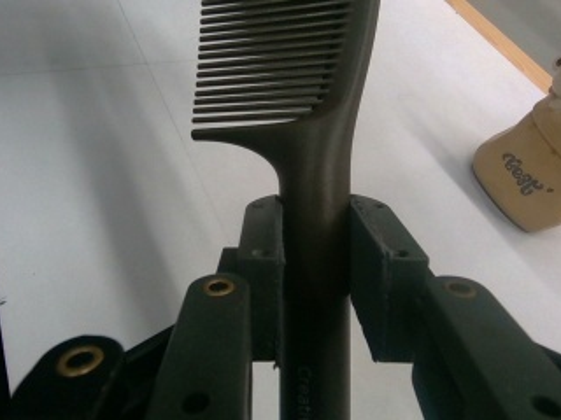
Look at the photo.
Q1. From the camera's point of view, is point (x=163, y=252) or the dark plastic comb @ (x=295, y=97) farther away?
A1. Point (x=163, y=252) is further.

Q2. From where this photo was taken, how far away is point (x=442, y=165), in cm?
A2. Maybe 29.7 cm.

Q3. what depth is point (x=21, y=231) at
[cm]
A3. Roughly 18.5 cm from the viewpoint.

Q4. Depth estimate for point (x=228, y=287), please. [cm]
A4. It's 7.1 cm away.

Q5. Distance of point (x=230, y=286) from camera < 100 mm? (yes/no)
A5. yes

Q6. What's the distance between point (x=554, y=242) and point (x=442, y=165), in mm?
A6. approx 98 mm

